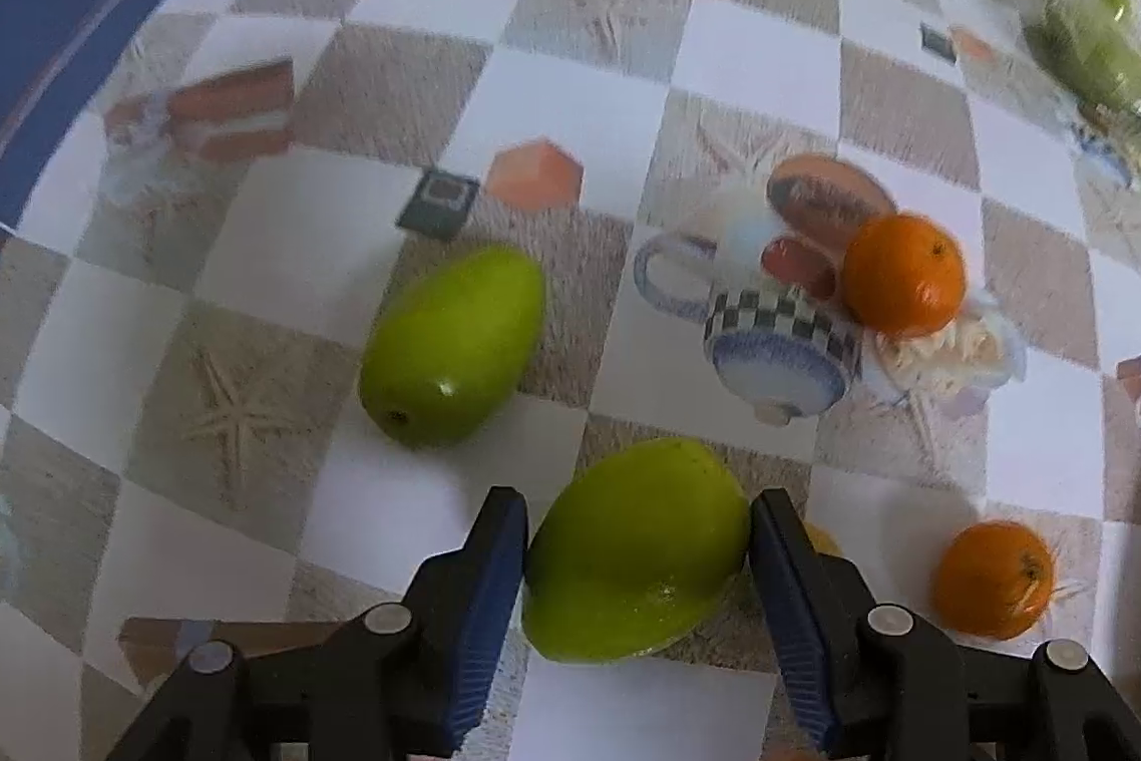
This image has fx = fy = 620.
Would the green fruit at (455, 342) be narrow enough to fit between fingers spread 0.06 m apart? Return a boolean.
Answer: True
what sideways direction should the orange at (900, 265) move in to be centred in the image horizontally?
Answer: Left
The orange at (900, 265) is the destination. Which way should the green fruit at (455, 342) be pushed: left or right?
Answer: Right
